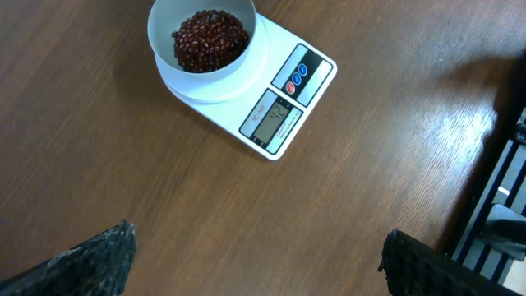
Prompt: Determine how far the end effector tips are from the scale @ 258,102. Answer in m. Reply in plain English.
Response: The Euclidean distance from the gripper fingertips to the scale @ 258,102 is 0.26 m.

Prompt: aim check on the display @ 276,115, tolerance 0.03 m
Response: no

Prompt: The bowl @ 165,27: lateral and vertical shift needed to align the TCP in m? Reply in plain English.
Response: For the TCP to aim directly at the bowl @ 165,27, the required in-plane correction is 0.12 m left and 0.06 m up.

